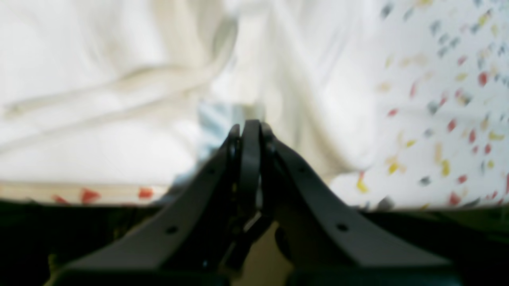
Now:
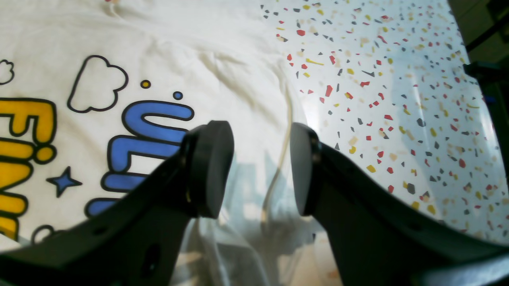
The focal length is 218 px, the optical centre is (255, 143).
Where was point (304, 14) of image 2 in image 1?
out of view
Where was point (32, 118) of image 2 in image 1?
out of view
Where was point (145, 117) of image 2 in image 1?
out of view
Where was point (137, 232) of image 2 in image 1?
on the gripper
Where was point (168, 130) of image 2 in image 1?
out of view
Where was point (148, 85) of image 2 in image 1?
out of view
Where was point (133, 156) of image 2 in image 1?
out of view
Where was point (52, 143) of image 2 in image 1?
out of view
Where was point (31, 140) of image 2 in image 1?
out of view
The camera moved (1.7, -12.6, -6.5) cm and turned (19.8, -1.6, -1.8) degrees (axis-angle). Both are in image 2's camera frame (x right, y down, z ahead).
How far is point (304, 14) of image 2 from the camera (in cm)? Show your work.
Same point in image 1: out of view, so can't triangulate
Estimated depth ≈ 35.5 cm
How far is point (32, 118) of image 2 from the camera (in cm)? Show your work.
Same point in image 1: out of view, so can't triangulate
Estimated depth ≈ 20.8 cm
